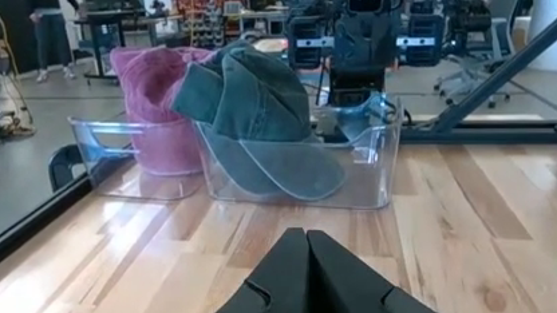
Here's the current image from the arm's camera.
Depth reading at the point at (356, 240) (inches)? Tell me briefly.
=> Approximately 17.4 inches.
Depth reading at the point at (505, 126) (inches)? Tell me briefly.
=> Approximately 30.6 inches.
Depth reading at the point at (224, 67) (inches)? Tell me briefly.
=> Approximately 18.9 inches.
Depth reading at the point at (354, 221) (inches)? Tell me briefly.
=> Approximately 18.8 inches.
